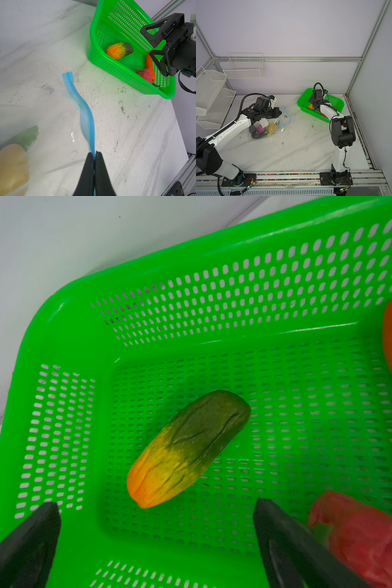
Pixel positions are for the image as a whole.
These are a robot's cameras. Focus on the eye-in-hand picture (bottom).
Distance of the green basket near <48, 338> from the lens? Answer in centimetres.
approx. 18.6 centimetres

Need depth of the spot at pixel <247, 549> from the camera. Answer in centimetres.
approx. 19.8 centimetres

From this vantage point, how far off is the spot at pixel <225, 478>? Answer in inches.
approx. 8.4 inches

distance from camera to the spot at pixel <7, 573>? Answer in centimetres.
approx. 5.6 centimetres

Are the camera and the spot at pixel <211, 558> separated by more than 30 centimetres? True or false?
false

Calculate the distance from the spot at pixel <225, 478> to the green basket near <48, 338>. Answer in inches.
approx. 8.2 inches

